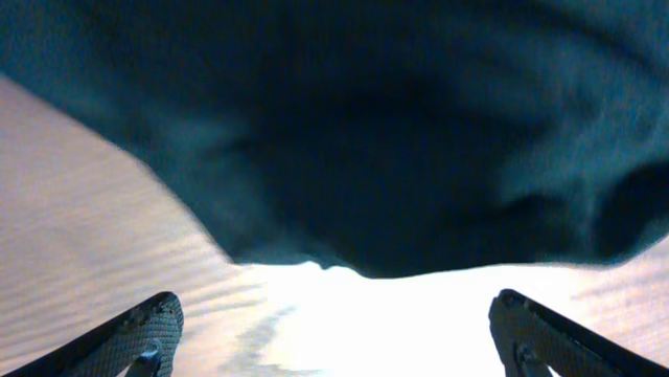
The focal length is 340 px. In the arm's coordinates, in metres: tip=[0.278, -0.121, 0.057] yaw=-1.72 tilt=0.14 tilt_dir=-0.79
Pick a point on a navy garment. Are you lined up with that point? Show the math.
Navy garment: at (393, 139)
Going straight down, the gripper lands at: (323, 211)
Error right in the picture ≈ 0.031 m
Error up in the picture ≈ 0.034 m
Picture right, in the arm's axes = (cos(yaw), sin(yaw)) = (cos(-1.72), sin(-1.72)) = (-0.149, -0.989)
Picture up, in the arm's axes = (-sin(yaw), cos(yaw)) = (0.989, -0.149)
Move = error right · picture right + error up · picture up = 0.031 · (-0.149, -0.989) + 0.034 · (0.989, -0.149) = (0.029, -0.036) m
Goal = tip + move = (0.278, -0.121) + (0.029, -0.036) = (0.307, -0.157) m
Length of the move = √(0.029² + (-0.036)²) = 0.046 m
Lined up (within 0.02 m)? 0.046 ≥ 0.02, so no
